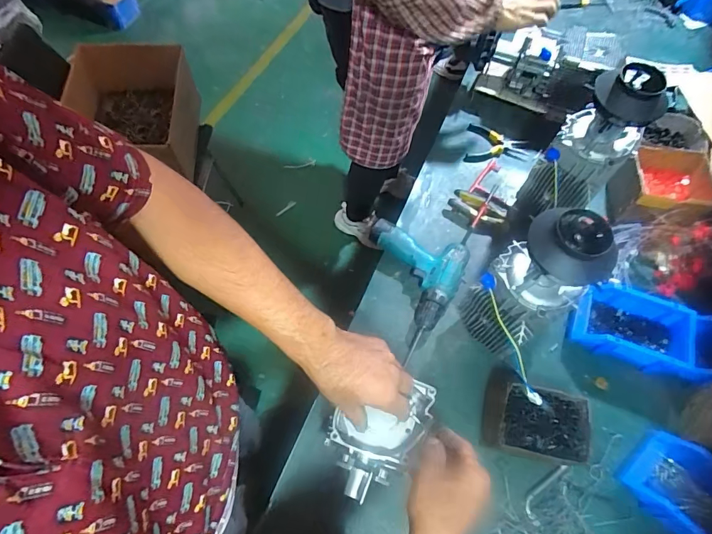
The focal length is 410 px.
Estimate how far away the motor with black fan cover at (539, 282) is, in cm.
63.7
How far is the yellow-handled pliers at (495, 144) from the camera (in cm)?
98.5
